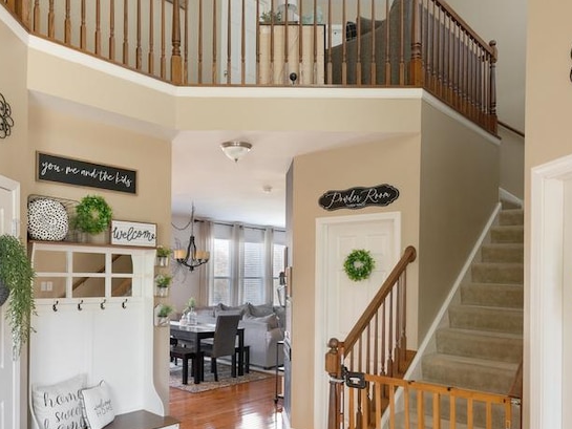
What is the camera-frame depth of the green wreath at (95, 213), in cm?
381.2
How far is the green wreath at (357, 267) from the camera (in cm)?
469.5
